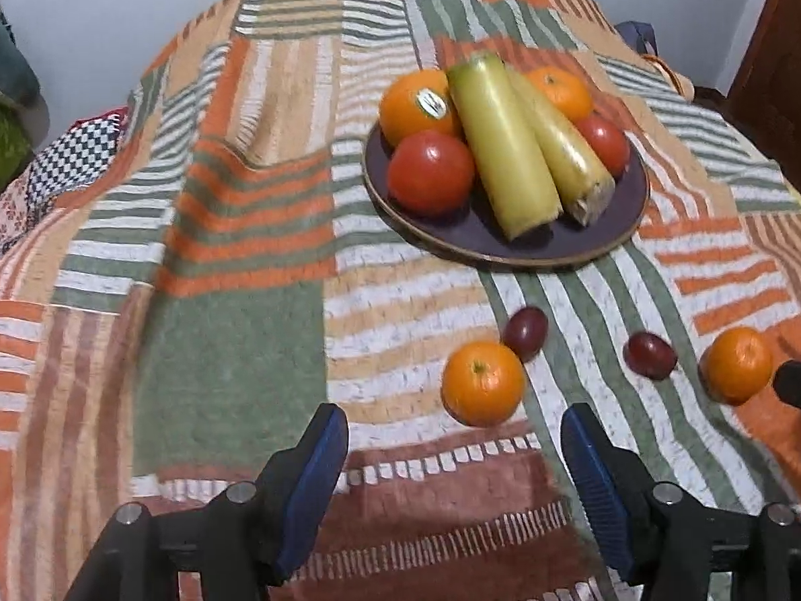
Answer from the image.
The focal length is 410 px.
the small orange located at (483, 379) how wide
My estimate is 0.033m.
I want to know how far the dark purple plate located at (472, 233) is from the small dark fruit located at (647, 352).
My estimate is 0.113m.
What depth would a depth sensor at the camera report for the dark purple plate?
Around 0.227m.
